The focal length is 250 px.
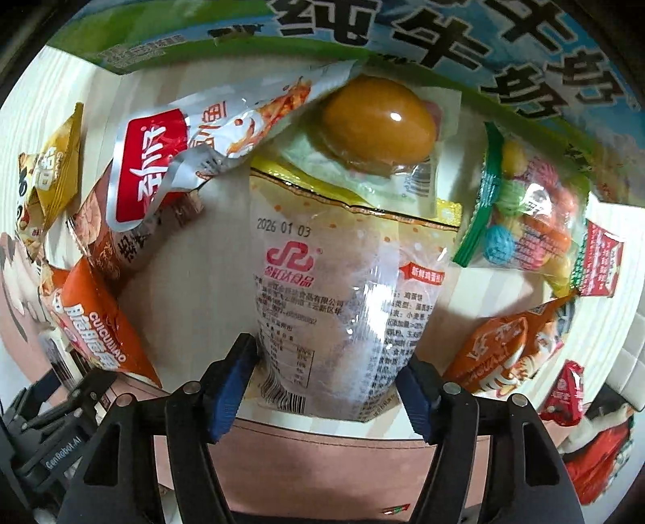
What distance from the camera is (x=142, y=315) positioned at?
185 mm

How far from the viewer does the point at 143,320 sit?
0.612ft

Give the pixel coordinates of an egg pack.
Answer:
(379, 129)

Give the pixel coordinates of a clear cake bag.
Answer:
(343, 290)
